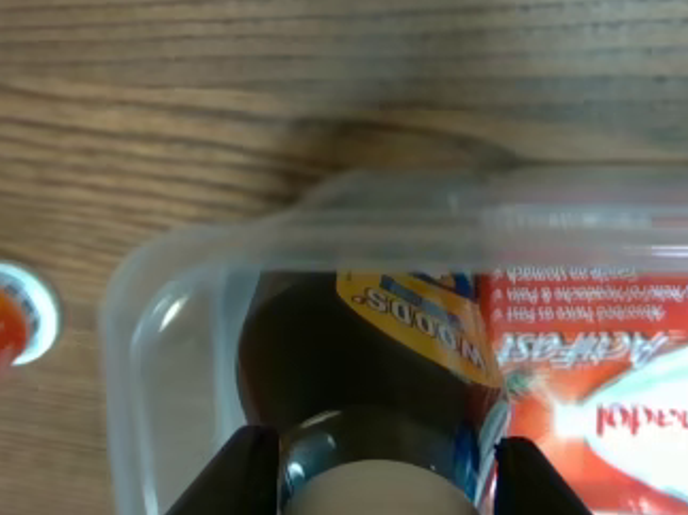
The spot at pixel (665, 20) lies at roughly 0.174 m from the camera.
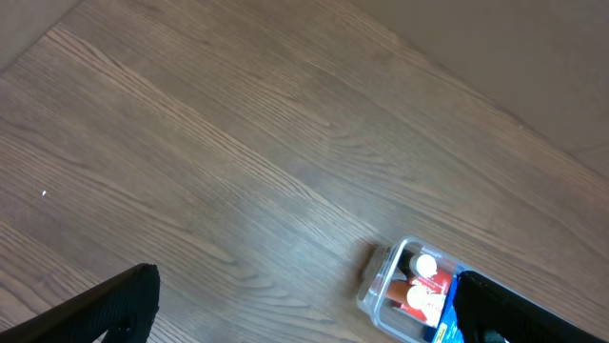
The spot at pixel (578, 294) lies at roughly 0.587 m from the camera.
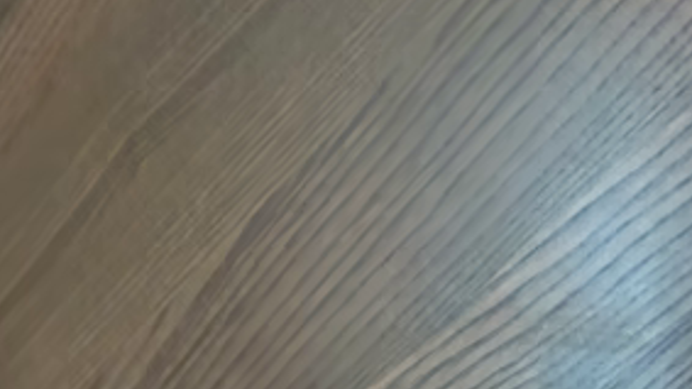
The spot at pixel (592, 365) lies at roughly 0.369 m from the camera.
